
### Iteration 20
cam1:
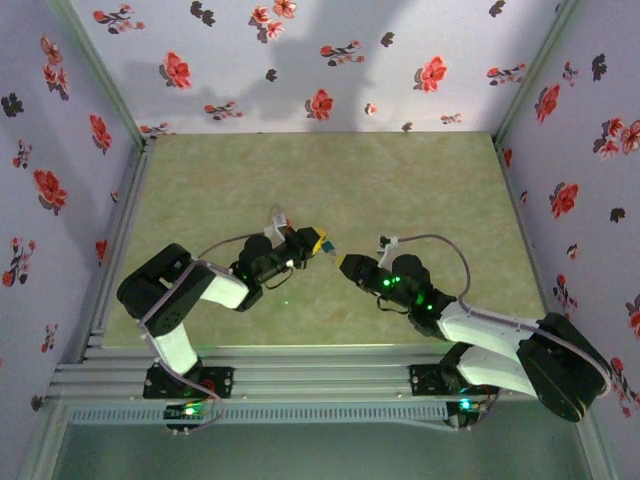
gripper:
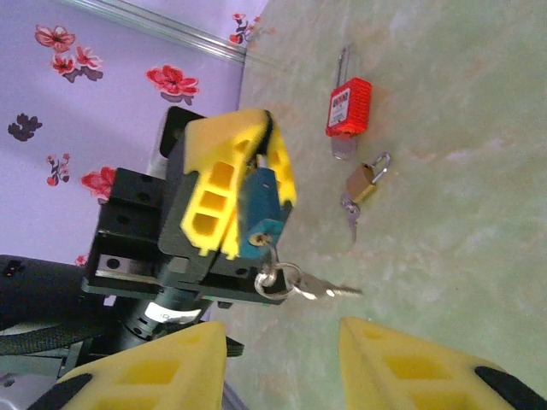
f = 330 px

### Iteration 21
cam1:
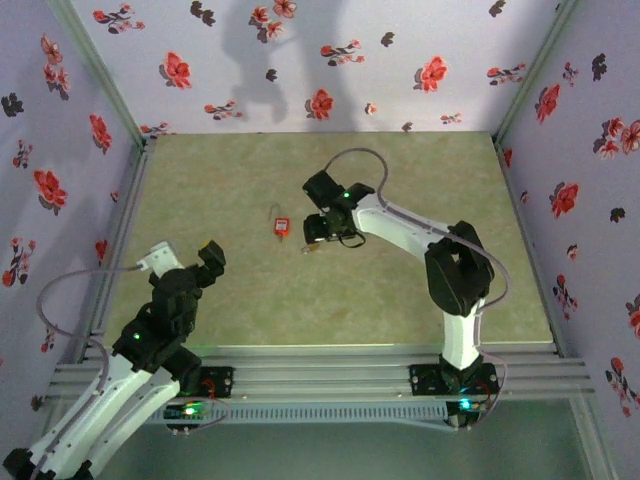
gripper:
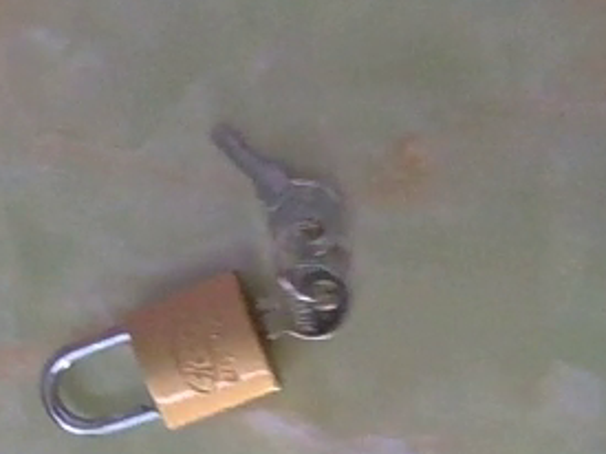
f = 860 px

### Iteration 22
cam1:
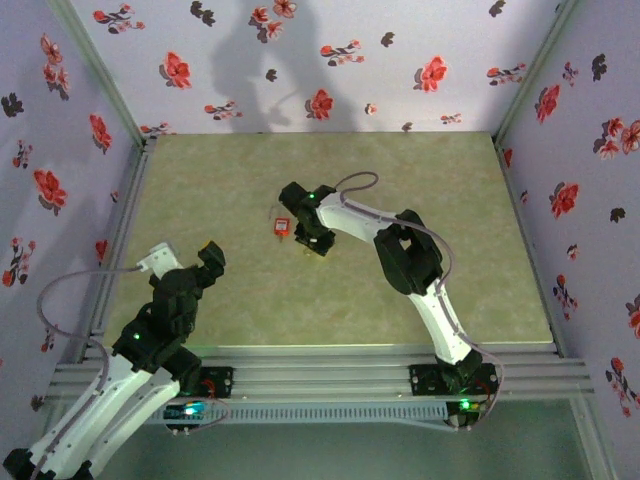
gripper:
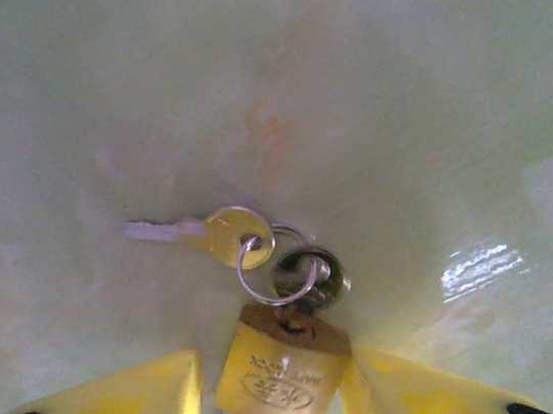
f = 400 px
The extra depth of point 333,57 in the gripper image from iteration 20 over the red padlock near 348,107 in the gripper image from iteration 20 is 0.08 m.
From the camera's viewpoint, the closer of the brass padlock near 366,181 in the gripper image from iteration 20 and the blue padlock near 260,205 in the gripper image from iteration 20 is the blue padlock.
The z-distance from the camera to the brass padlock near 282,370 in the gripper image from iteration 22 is 0.08 m.
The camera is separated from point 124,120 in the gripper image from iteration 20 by 0.72 m.
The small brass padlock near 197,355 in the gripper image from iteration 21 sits 0.17 m from the camera.
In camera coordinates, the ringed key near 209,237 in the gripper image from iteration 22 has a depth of 0.08 m.
